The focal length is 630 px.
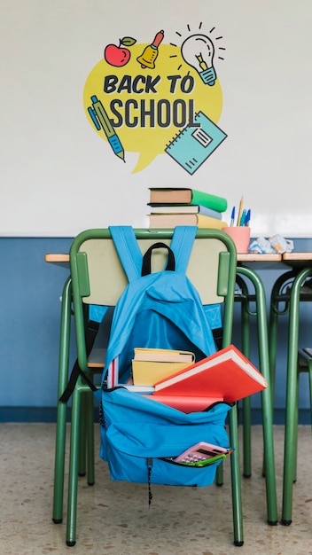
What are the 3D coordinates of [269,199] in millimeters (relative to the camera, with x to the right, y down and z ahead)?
(517, -359, 2885)

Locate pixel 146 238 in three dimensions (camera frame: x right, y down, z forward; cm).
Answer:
(-2, -10, 161)

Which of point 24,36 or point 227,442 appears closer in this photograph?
point 227,442

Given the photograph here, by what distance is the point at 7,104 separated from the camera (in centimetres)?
294

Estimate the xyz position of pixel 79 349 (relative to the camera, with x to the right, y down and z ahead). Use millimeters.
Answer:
(-208, 196, 1708)

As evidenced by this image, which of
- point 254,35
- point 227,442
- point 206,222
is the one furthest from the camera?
point 254,35

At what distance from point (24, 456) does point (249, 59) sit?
6.51 ft

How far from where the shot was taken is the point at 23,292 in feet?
9.94

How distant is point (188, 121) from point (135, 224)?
534 mm

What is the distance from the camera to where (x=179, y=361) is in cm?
154

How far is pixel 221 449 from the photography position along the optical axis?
1491 millimetres

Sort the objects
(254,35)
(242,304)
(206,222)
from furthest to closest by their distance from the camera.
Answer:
1. (254,35)
2. (242,304)
3. (206,222)

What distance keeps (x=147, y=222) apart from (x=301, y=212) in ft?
2.31

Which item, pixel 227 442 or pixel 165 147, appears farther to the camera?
pixel 165 147

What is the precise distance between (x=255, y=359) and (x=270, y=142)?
3.30 ft

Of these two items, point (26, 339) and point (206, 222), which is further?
point (26, 339)

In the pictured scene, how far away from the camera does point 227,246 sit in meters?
1.62

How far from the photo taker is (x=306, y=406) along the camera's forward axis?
2.96 metres

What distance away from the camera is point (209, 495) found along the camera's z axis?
209 centimetres

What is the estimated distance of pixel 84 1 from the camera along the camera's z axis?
9.50ft

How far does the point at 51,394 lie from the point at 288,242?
4.58 ft

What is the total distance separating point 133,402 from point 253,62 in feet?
6.40

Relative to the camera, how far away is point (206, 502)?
6.63ft
